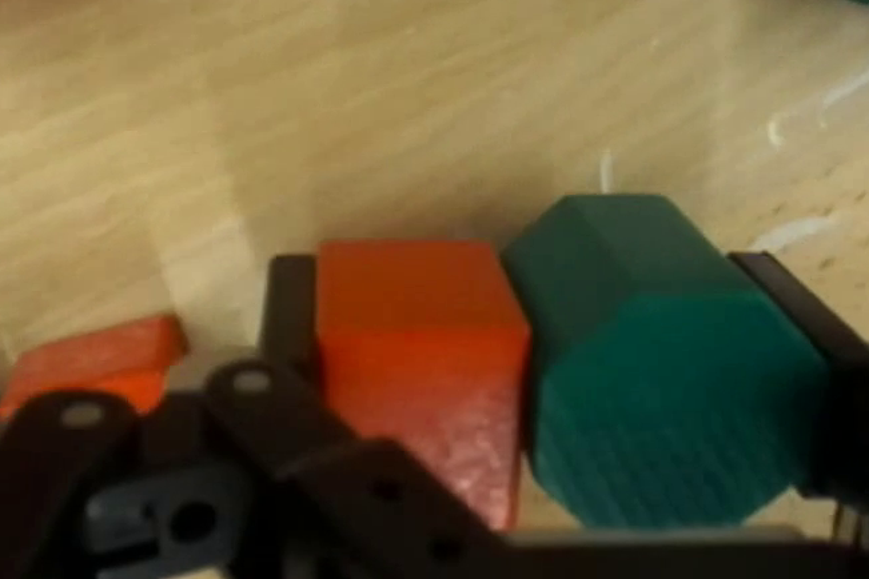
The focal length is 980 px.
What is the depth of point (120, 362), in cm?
15.7
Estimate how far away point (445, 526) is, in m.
0.087
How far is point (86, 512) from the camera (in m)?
0.099
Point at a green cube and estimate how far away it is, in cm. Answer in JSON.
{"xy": [678, 378], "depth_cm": 12.7}
